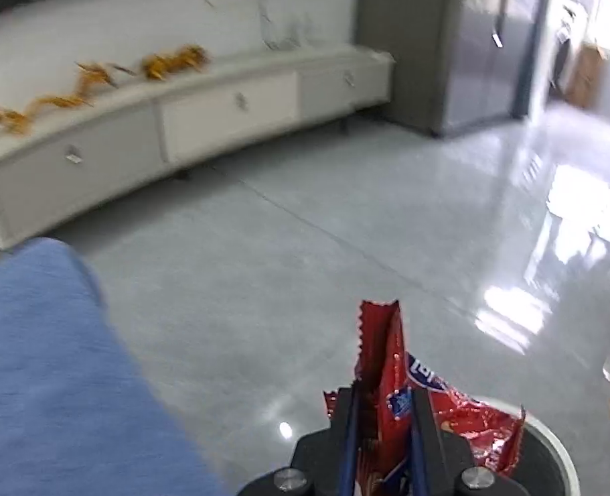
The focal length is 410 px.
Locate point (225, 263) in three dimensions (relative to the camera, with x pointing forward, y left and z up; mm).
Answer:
(1117, 220, -38)

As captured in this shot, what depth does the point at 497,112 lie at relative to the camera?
212.7 centimetres

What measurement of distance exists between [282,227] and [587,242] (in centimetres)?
106.3

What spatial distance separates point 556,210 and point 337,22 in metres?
1.397

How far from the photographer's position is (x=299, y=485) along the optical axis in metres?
0.072

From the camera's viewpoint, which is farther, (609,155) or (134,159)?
(609,155)

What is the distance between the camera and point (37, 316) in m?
0.304

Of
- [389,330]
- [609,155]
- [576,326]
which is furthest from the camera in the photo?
[609,155]

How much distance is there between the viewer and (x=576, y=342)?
0.845m

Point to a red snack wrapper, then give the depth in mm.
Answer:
[393,433], 104 mm

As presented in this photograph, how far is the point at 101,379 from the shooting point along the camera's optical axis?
253 mm

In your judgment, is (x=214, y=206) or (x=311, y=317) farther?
(x=214, y=206)

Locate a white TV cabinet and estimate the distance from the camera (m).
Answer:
[175,129], 1.308 m

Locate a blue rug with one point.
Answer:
[21,391]

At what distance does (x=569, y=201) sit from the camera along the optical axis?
4.797 ft

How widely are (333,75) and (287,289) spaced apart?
106.5 cm

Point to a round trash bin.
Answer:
(556,461)

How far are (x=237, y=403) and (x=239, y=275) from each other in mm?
393

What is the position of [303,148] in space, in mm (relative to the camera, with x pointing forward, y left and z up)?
(1774, 15, 435)

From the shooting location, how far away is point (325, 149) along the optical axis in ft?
5.803

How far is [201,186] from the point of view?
150.3 cm
